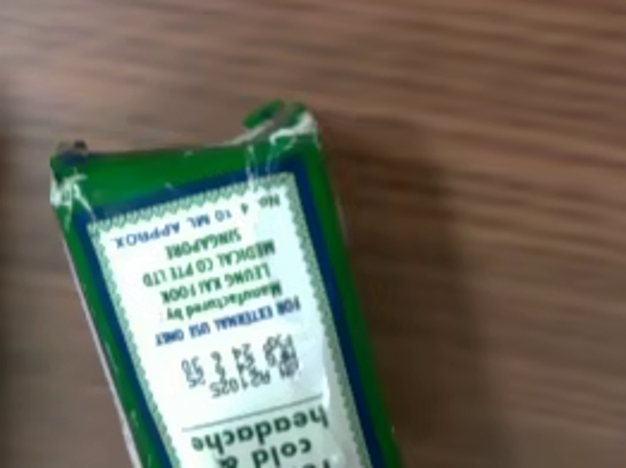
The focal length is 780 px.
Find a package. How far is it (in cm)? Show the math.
Pixel: (204, 242)
Endpoints: (134, 464), (382, 401)
Size in the image = √((382 - 134)² + (464 - 401)²) = 256 px
Actual size ≈ 2.9 cm
Depth = focal length × actual size / size in the image = 780 × 2.9 / 256 = 8.8 cm
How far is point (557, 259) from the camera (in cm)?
11.1
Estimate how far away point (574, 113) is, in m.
0.107
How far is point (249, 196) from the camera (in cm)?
8.3
